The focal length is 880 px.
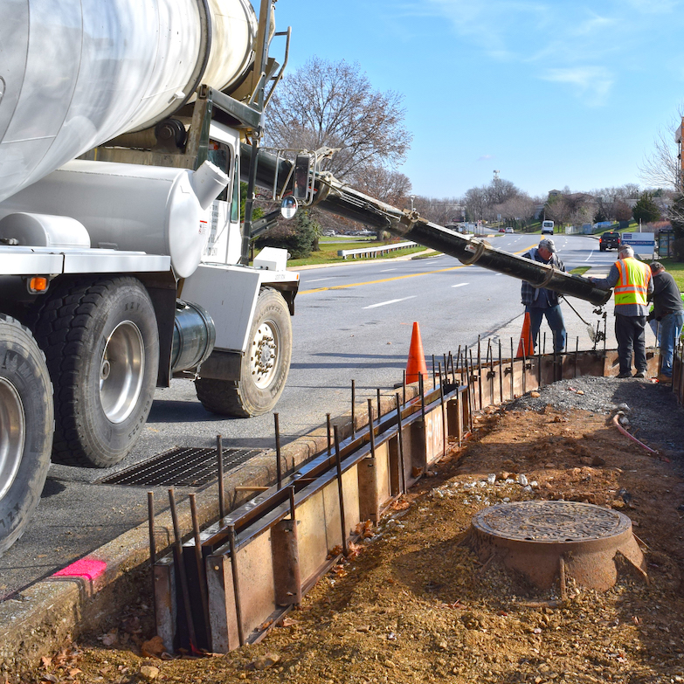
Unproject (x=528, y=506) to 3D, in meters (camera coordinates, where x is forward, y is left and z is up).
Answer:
(5.00, -1.06, -0.93)

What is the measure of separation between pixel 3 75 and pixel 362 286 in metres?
22.5

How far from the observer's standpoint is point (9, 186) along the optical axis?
4922 mm

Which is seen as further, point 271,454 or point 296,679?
point 271,454

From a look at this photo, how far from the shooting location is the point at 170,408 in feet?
28.3

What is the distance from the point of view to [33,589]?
3751mm

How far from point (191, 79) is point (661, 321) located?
734cm

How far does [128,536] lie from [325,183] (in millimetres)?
5997

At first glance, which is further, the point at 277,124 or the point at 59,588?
the point at 277,124

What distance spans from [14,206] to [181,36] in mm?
1725

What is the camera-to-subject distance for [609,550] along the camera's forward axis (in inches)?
168

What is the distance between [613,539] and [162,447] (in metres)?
3.84

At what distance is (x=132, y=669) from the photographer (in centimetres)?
361

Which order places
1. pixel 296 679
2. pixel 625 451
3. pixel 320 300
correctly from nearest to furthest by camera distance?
pixel 296 679, pixel 625 451, pixel 320 300

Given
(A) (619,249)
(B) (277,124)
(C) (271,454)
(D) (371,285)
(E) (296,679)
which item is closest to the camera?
(E) (296,679)

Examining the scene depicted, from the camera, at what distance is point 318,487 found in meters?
4.85

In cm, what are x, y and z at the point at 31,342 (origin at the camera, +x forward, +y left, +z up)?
(458, 162, 0)

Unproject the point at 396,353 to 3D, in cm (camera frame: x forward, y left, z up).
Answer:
(1330, -82, -17)

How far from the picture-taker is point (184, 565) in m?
3.99

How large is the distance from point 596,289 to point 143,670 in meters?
10.0

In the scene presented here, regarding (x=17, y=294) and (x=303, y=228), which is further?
(x=303, y=228)

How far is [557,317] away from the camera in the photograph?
12.5 metres

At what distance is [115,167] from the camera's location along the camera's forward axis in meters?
6.24
